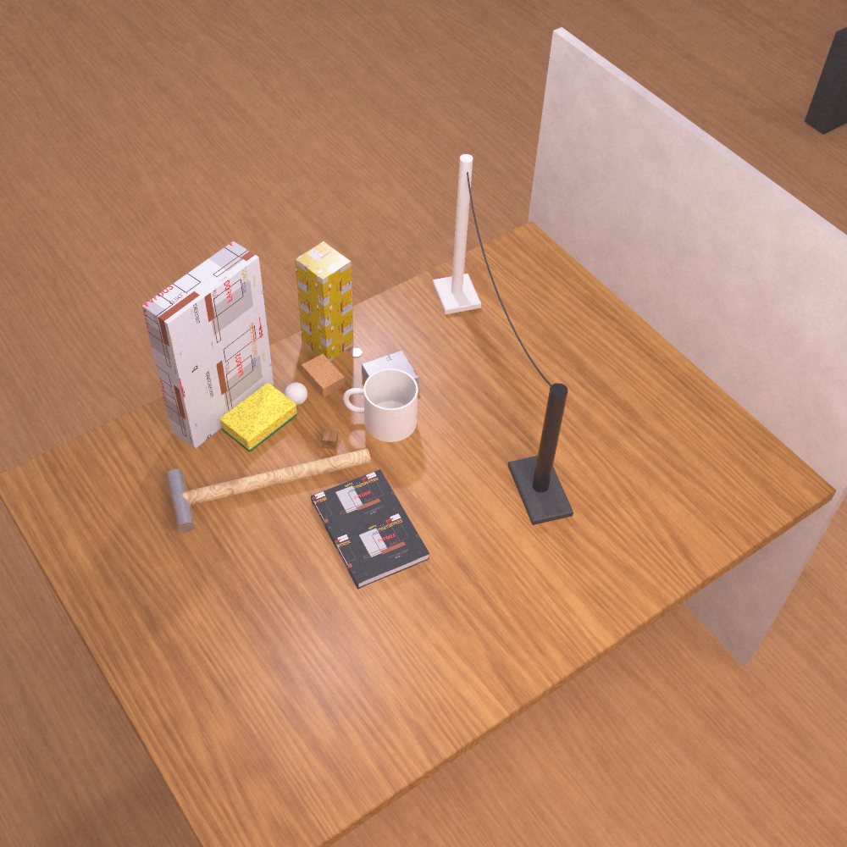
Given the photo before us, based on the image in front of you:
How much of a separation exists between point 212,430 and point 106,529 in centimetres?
24.6

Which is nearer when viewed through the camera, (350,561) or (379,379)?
(350,561)

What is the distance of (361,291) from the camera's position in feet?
9.994

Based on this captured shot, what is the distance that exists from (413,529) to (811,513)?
0.677 m

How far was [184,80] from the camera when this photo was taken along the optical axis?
3.635 meters

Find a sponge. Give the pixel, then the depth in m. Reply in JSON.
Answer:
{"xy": [258, 417], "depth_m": 1.896}

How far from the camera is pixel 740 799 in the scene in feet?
7.193

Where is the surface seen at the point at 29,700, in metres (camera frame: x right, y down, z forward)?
(-0.809, 0.569, 2.278)

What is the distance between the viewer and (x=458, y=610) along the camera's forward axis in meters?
1.710

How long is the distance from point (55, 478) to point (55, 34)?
2.481 m

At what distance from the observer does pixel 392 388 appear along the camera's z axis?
1.936 m

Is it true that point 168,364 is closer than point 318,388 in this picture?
Yes

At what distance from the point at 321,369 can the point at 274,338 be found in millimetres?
985

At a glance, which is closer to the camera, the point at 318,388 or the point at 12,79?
the point at 318,388

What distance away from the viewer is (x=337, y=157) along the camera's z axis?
134.08 inches

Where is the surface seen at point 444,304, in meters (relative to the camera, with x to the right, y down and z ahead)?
(0.039, -0.225, 2.101)

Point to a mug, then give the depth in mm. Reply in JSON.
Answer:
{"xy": [388, 395], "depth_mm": 1952}

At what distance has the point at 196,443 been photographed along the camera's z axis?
1883 millimetres

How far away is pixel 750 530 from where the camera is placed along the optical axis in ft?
5.964
